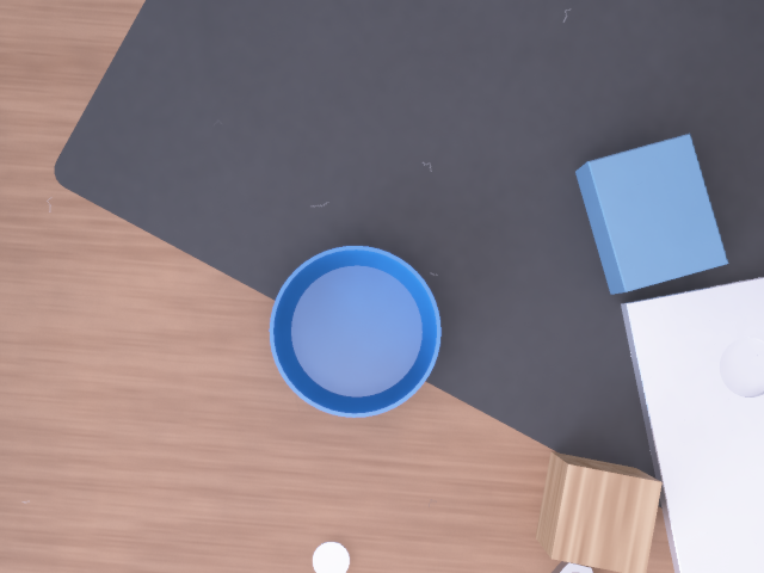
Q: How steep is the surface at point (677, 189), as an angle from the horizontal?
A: 0°
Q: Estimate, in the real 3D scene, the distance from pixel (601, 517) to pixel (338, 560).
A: 13.0 centimeters
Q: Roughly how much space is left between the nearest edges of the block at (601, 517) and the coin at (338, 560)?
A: 9.2 centimeters
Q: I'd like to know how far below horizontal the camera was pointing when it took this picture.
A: 87°
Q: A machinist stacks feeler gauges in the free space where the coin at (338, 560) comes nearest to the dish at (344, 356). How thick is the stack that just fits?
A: 6.8 centimeters
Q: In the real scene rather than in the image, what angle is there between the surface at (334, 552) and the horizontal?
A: 0°
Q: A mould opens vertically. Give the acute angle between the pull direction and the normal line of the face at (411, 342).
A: 0°
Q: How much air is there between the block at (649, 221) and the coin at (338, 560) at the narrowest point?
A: 18.2 centimeters
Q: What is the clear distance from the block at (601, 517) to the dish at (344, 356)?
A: 7.3 centimeters
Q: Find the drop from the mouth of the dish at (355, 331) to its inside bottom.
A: 2.7 centimeters
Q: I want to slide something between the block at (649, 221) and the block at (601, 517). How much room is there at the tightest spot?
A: 8.2 centimeters
